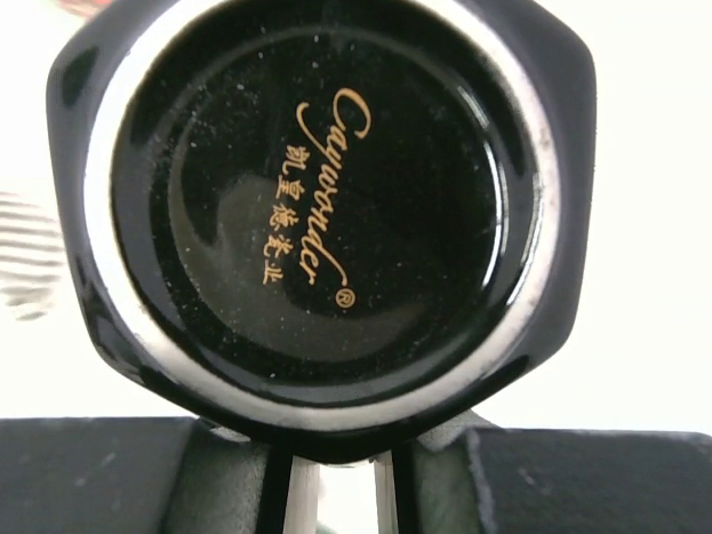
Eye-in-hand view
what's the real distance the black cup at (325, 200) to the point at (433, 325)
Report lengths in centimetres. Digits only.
3.0
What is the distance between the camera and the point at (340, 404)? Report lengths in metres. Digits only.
0.080
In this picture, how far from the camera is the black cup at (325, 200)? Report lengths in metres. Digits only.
0.082
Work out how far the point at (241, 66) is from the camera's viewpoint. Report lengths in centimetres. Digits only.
7.8
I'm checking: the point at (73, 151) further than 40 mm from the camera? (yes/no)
yes
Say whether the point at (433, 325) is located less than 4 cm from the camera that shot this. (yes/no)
no
